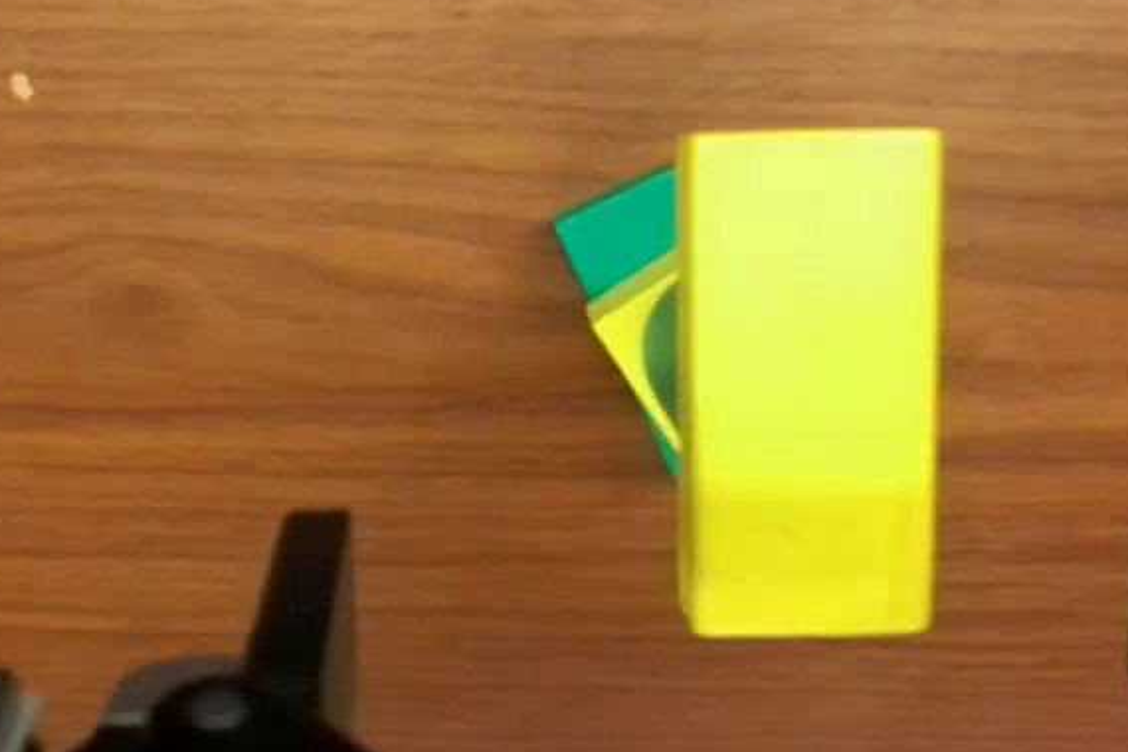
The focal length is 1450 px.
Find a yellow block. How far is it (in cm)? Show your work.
Position in the image: (812, 378)
Edges: (809, 133), (809, 634)
Span in pixels = 634 - 133 = 501 px
Physical span ≈ 6.2 cm
Distance = focal length × physical span / span in pixels = 1450 × 6.2 / 501 = 17.9 cm
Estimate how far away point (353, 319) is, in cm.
29.9
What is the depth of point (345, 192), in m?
0.294
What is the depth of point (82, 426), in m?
0.304
